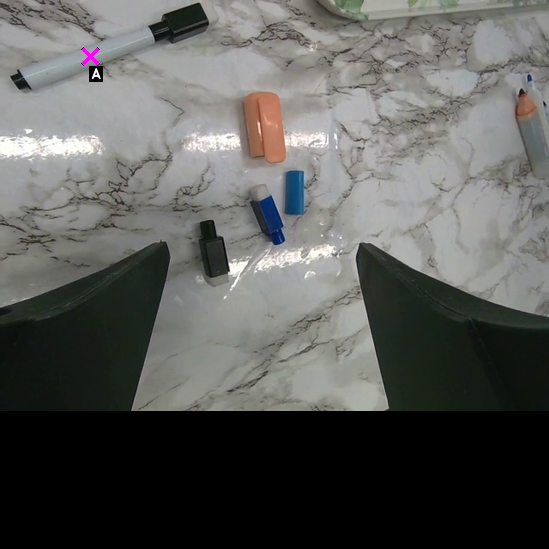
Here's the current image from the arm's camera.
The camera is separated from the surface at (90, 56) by 6.8 inches.
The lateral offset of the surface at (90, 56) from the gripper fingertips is 3.6 inches to the left.
